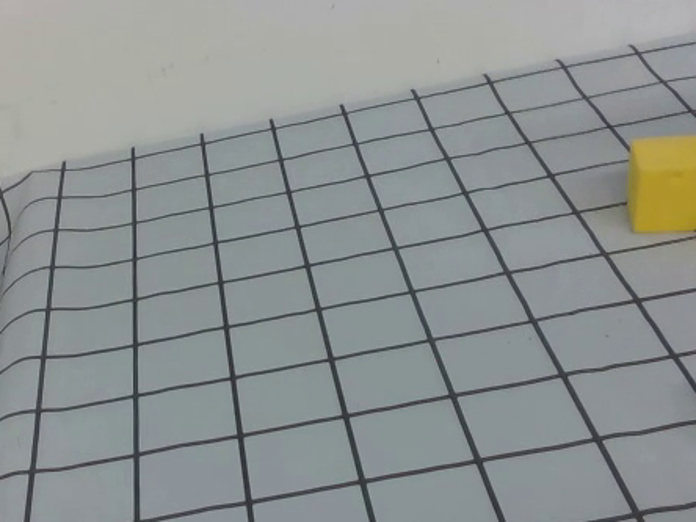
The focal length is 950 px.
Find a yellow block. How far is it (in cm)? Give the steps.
Location: (674, 170)
Edges: (672, 137), (672, 231)
Size in pixels = 231 - 137 = 94 px
Actual size ≈ 4.9 cm
Depth = focal length × actual size / size in pixels = 950 × 4.9 / 94 = 49.5 cm
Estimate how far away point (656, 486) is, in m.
0.382
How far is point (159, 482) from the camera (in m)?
0.431
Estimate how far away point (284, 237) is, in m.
0.567
